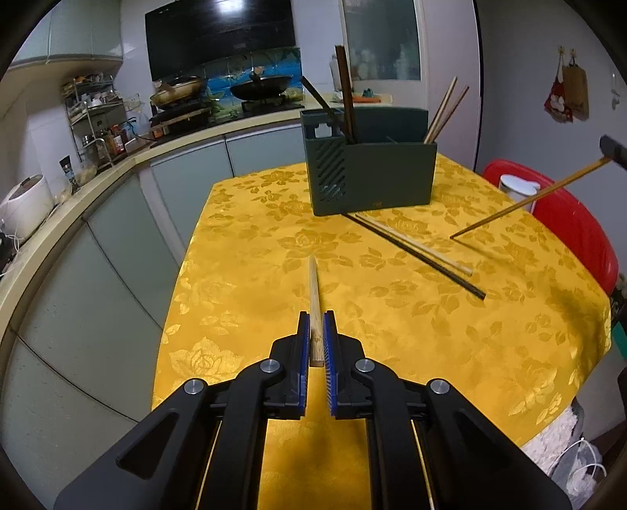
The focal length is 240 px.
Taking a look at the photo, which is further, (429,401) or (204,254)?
(204,254)

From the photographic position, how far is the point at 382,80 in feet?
2.944

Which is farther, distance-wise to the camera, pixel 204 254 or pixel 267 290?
pixel 204 254

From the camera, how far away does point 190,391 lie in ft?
0.200

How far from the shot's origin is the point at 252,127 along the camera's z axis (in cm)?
87.0

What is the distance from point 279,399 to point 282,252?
10.52 inches

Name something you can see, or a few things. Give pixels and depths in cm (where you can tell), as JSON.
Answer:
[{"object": "thin brown chopstick", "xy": [524, 203]}, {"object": "yellow rose-patterned tablecloth", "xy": [243, 251], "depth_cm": 33.7}, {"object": "dark green plastic utensil holder", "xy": [372, 172], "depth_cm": 34.0}]

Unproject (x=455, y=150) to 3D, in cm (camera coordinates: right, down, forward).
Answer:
(61.3, -47.2, 82.5)

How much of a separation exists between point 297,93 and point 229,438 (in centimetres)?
161.5

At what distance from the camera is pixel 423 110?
1.023 feet

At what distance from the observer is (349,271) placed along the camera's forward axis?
0.285 meters

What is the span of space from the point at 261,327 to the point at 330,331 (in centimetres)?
15.0

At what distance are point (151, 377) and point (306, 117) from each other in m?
0.922

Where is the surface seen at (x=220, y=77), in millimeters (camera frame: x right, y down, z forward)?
(-552, -1100, 1063)

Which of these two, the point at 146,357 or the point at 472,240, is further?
the point at 146,357

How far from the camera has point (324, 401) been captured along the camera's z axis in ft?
0.567

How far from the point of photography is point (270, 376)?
73 mm

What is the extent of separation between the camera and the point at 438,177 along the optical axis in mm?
477
